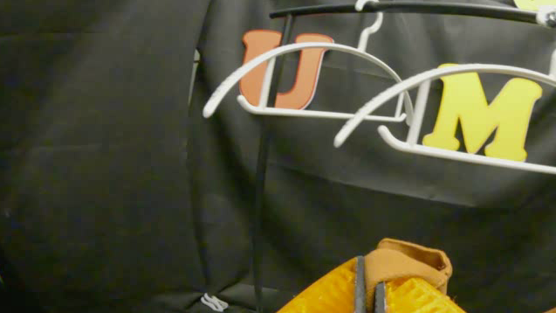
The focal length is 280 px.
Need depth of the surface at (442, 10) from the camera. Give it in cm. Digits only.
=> 22.0
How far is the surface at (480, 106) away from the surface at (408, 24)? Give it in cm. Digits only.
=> 33.0
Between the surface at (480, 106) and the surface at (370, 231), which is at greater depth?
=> surface at (370, 231)
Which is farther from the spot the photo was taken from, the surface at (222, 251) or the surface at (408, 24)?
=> surface at (222, 251)
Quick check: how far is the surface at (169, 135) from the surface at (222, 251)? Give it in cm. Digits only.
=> 52.7
